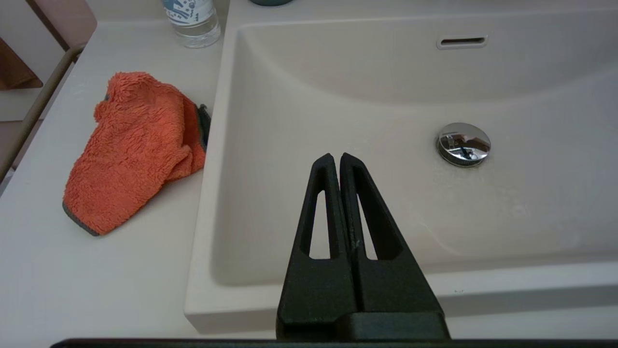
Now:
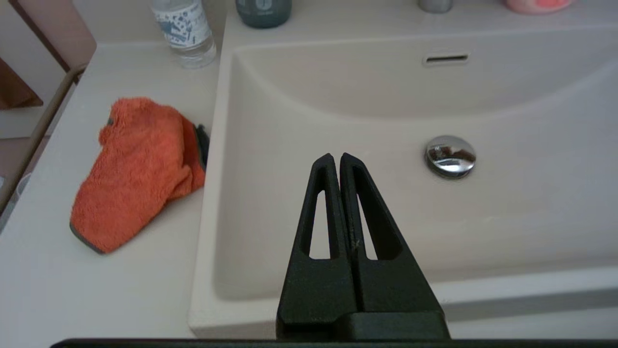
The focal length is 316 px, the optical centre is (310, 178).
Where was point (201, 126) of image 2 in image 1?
[202, 106]
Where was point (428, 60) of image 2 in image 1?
[442, 42]
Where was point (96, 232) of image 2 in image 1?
[90, 212]
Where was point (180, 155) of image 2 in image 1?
[179, 134]
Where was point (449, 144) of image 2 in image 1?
[462, 133]
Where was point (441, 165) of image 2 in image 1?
[453, 153]
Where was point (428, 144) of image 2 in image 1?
[441, 131]
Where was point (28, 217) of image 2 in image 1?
[21, 197]
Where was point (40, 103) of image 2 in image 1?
[40, 84]
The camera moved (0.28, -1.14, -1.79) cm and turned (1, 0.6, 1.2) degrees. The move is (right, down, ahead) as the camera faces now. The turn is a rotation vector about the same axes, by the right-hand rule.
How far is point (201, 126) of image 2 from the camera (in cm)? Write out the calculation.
In image 1: (202, 106)
Lens distortion: small
With the camera's turn undone = (202, 106) rotated by (-1, -0.6, -1.2) degrees = (197, 114)
Shift in y = 114 − 126 = -12 px
Pixels from centre = 114 − 178 = -64 px
Depth = (focal length × move down − pixels from centre × move ahead) ÷ shift = (316 × (-1.14) − (-64) × (-1.79)) ÷ (-12) = (-360.24 − 114.56) ÷ (-12) = -474.8 ÷ (-12) = 39.6 cm
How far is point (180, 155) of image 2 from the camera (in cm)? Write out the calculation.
In image 1: (179, 134)
Lens distortion: small
With the camera's turn undone = (179, 134) rotated by (-1, -0.6, -1.2) degrees = (175, 142)
Shift in y = 142 − 155 = -13 px
Pixels from centre = 142 − 178 = -36 px
Depth = (focal length × move down − pixels from centre × move ahead) ÷ shift = (316 × (-1.14) − (-36) × (-1.79)) ÷ (-13) = (-360.24 − 64.44) ÷ (-13) = -424.68 ÷ (-13) = 32.7 cm
